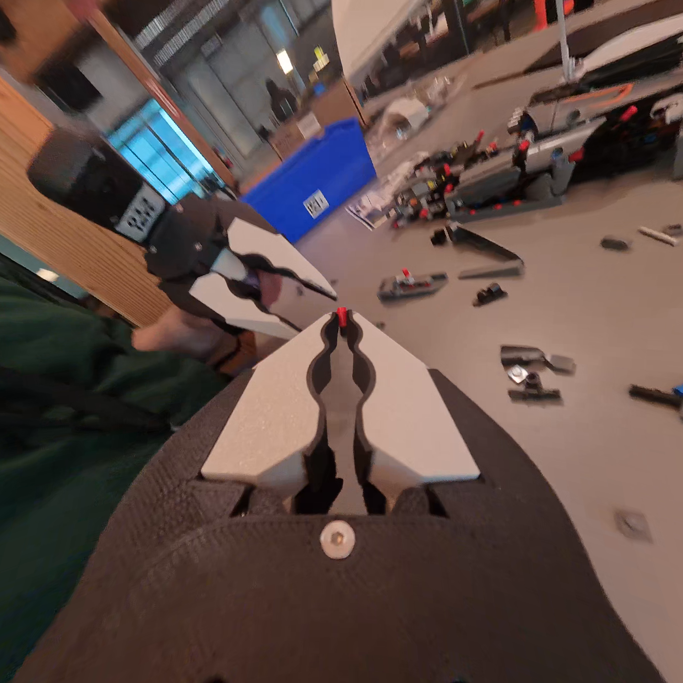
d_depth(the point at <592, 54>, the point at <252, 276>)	11.1 centimeters
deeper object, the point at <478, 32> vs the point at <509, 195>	the point at <478, 32>
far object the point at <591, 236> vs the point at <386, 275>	the point at <386, 275>
